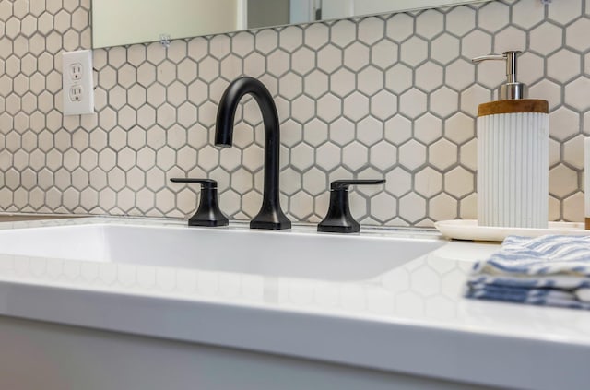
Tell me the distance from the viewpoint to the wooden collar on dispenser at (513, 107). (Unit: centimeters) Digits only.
93.7
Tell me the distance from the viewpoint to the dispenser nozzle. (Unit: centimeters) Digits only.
97.3
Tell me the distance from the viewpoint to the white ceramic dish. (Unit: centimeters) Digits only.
91.0
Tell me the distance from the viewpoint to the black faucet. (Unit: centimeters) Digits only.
111.1
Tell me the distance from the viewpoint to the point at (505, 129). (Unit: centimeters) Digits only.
93.8
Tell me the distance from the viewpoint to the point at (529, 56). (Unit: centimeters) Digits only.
103.7
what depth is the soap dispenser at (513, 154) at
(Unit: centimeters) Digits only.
93.6
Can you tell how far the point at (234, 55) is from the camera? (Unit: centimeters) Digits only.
121.0
